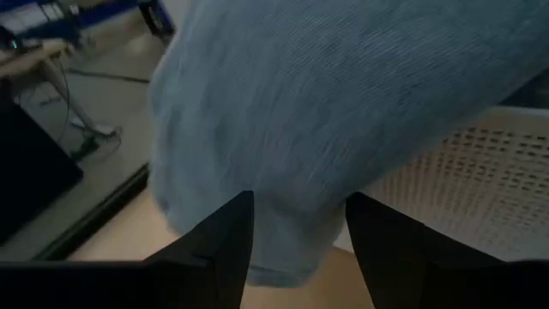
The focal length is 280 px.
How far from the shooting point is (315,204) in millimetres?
100

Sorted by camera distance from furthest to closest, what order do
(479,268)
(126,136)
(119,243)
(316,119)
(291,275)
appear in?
1. (126,136)
2. (119,243)
3. (291,275)
4. (316,119)
5. (479,268)

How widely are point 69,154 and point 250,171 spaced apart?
2.57 m

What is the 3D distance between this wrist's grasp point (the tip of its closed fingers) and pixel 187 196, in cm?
5.5

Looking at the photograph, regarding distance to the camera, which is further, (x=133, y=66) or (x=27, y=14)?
(x=133, y=66)

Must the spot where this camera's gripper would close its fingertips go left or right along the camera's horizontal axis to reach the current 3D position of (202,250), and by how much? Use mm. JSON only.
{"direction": "left", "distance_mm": 27}

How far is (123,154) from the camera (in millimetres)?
2036

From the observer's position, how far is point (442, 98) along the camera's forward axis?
75mm

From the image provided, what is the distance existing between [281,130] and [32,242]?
6.680 ft

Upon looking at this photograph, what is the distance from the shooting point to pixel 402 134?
8.2cm

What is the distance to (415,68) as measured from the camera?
75mm

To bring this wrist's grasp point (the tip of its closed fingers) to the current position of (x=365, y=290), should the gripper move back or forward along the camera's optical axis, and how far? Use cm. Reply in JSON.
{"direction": "forward", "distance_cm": 10.4}

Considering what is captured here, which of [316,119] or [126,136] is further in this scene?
[126,136]

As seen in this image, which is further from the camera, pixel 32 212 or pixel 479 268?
pixel 32 212

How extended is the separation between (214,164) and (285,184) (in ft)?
0.10

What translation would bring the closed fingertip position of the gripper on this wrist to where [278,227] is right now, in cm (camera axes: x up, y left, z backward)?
(-0.9, 0.9, -0.3)

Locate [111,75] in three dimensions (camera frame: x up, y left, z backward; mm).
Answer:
(981, 1995, -3316)

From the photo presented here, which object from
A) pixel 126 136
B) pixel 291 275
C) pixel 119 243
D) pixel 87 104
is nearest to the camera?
pixel 291 275

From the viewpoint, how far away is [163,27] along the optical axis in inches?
125.93

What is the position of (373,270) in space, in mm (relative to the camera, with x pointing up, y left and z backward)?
(-34, -29, -84)

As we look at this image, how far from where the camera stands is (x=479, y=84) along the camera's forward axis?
73mm

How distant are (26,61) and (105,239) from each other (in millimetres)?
2033

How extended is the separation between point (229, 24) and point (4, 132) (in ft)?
6.76

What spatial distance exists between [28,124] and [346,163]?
2132 millimetres

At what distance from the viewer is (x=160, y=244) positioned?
290mm

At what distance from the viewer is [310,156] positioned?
0.308 feet

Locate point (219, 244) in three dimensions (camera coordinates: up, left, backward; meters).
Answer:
(-0.020, 0.013, -0.065)
